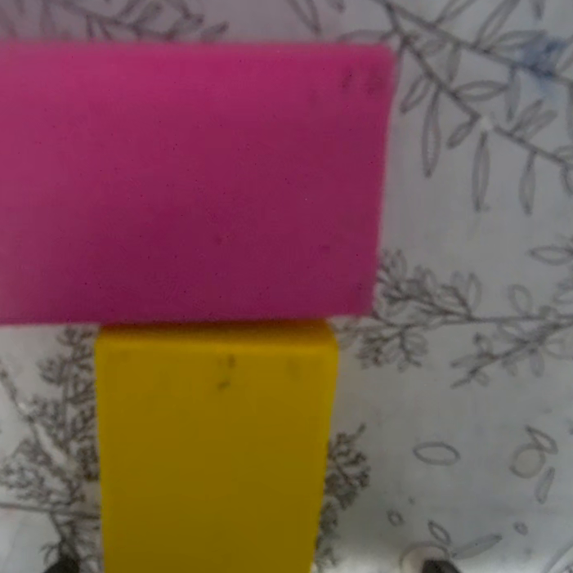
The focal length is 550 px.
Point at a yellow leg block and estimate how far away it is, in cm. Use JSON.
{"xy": [217, 399], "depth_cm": 6.9}
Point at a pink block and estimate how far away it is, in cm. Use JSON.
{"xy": [37, 181], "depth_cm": 5.8}
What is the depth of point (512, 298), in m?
0.084
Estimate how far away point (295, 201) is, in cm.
6.1
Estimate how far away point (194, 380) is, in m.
0.068
